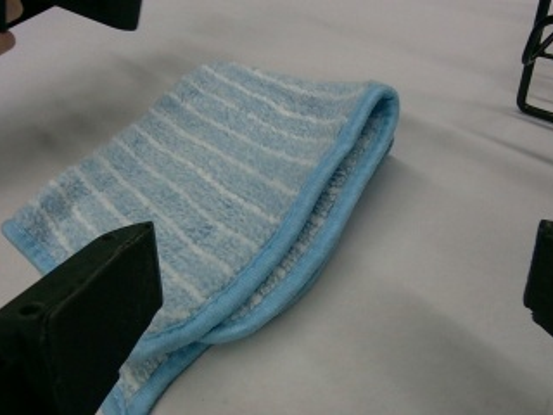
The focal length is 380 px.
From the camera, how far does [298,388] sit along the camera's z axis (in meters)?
0.135

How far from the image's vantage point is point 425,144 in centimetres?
18.8

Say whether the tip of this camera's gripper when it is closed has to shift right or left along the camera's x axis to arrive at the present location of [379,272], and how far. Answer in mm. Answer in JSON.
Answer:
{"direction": "right", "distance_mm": 25}

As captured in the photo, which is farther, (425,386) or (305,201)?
(305,201)

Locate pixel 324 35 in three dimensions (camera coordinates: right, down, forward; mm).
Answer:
(36, -130, 281)

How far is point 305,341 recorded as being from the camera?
0.474 feet

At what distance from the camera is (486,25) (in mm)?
236

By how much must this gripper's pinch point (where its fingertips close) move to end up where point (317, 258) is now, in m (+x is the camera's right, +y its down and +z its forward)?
(-0.002, 0.014, 0.036)

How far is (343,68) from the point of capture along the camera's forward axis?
0.248 meters

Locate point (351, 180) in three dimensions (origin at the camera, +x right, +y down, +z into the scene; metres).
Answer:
(0.031, -0.011, 0.154)

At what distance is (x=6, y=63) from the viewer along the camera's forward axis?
1.361 feet

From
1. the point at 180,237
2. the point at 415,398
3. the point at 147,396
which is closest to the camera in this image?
the point at 415,398

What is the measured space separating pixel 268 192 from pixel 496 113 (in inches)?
5.05

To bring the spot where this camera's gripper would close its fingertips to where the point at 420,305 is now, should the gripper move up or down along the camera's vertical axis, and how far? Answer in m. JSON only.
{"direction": "down", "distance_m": 0.031}

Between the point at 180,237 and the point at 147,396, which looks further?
the point at 180,237

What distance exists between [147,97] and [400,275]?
234mm

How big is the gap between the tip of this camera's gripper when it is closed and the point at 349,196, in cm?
4.4

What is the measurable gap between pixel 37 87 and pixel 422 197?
35.6 cm

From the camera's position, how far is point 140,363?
0.152 metres

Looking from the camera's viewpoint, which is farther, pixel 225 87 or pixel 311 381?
pixel 225 87

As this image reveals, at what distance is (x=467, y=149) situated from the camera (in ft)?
0.585

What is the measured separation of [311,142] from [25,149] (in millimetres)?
239

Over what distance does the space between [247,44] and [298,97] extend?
140 mm

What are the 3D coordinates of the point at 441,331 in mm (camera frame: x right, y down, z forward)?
(60, 45, 132)

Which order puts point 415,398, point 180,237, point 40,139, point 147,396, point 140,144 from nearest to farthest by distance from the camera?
point 415,398
point 147,396
point 180,237
point 140,144
point 40,139

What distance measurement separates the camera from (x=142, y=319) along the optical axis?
0.274ft

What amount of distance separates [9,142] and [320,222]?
0.278 metres
